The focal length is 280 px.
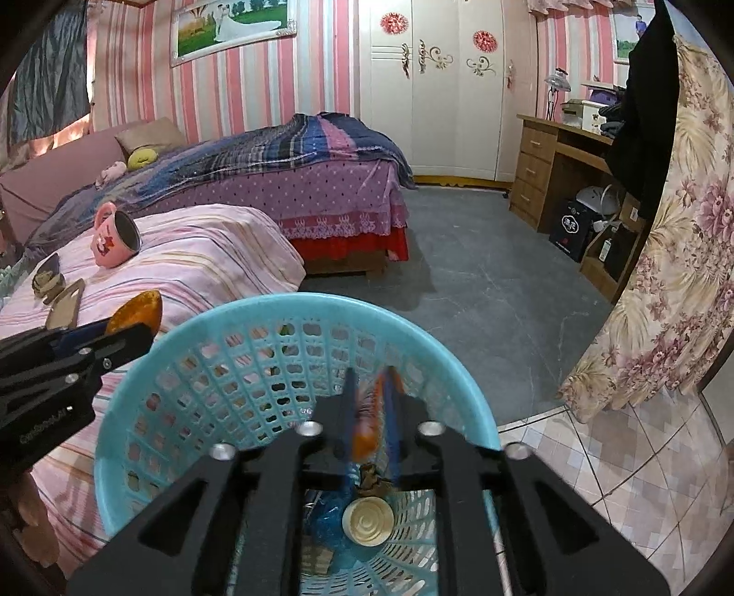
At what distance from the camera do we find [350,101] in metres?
2.200

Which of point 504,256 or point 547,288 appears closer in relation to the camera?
point 547,288

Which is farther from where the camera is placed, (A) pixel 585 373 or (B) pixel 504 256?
(B) pixel 504 256

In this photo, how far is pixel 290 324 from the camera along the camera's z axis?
234 millimetres

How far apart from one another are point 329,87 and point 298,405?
9.198 feet

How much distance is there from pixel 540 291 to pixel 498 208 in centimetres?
102.9

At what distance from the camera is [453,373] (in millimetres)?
164

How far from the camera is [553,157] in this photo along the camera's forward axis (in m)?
1.241

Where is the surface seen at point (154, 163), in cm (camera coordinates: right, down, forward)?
(-134.6, -86.8, 125.1)

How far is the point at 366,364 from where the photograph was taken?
0.233 metres

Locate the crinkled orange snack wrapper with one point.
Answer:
[367,429]

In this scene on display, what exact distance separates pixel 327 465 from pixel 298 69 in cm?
295.7

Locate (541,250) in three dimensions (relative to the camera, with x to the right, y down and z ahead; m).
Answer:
(0.979, -0.287, 1.360)

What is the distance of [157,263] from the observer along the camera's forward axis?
0.930ft

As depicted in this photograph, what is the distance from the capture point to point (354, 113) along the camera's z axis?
2.284 meters

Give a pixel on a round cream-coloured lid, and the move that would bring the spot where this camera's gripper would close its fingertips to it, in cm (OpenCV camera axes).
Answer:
(367, 521), offset (-0.1, 19.5, 10.2)

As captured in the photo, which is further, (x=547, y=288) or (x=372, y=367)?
(x=547, y=288)

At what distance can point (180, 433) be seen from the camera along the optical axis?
18.2cm

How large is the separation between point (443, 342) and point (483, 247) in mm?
730
